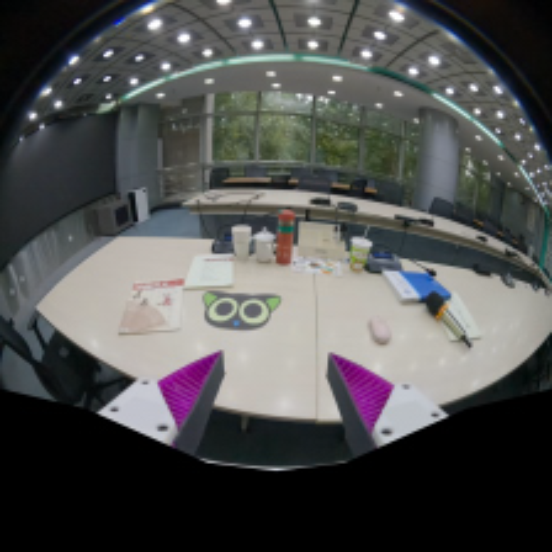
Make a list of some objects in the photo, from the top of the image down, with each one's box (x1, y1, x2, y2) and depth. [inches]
- black office chair: [244, 165, 266, 177]; 162.1 in
- black office chair: [209, 168, 229, 190]; 172.3 in
- black office chair: [296, 175, 333, 195]; 107.4 in
- black office chair: [347, 177, 367, 197]; 110.7 in
- black office chair: [377, 180, 404, 205]; 114.8 in
- black office chair: [429, 197, 453, 219]; 110.3 in
- red thermos bottle: [276, 209, 296, 264]; 33.1 in
- white lidded mug: [232, 224, 251, 261]; 33.4 in
- white lidded mug: [254, 227, 276, 264]; 33.6 in
- green and white cup: [350, 237, 372, 271]; 31.6 in
- white notebook: [185, 254, 234, 288]; 32.7 in
- blue book: [382, 271, 451, 303]; 29.1 in
- red and white magazine: [118, 278, 185, 335]; 24.3 in
- black cat-face mat: [202, 291, 281, 330]; 25.2 in
- pink computer mouse: [370, 318, 392, 345]; 21.8 in

